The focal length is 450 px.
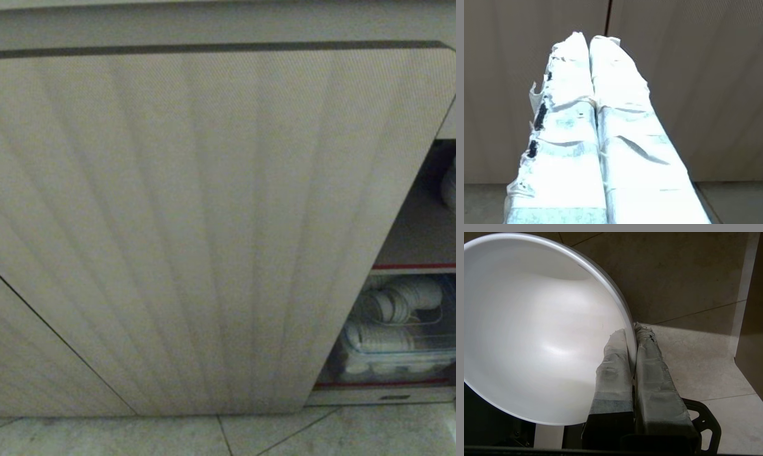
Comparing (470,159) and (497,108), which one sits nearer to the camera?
(497,108)

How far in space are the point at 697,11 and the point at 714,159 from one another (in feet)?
1.11

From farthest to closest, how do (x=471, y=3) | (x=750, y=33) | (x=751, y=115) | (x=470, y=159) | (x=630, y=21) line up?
(x=470, y=159) → (x=751, y=115) → (x=750, y=33) → (x=630, y=21) → (x=471, y=3)

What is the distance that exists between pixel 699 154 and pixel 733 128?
80mm

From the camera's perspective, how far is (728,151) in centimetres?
66.2

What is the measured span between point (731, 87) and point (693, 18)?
136mm

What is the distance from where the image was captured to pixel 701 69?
0.47m

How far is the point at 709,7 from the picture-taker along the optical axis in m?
0.39

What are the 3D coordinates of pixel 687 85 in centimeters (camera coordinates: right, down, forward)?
(7.9, -2.9, 49.7)

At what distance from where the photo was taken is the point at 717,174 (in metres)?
0.74

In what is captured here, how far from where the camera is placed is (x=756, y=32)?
428mm

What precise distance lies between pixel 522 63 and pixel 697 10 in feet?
0.57

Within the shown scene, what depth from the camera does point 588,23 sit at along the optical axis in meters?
0.39

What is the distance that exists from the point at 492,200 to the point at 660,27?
0.48m

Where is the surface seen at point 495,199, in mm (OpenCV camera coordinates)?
(-203, 150, 758)

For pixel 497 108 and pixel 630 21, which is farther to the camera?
pixel 497 108

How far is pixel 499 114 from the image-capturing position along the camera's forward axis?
519mm

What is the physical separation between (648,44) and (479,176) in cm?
39.0

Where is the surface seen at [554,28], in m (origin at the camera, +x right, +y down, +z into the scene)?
(-0.053, -0.075, 0.394)

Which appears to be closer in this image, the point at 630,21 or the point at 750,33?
the point at 630,21

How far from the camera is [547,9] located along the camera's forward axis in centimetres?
37.3

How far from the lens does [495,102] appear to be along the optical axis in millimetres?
497

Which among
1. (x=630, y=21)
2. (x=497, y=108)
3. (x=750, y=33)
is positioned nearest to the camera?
(x=630, y=21)
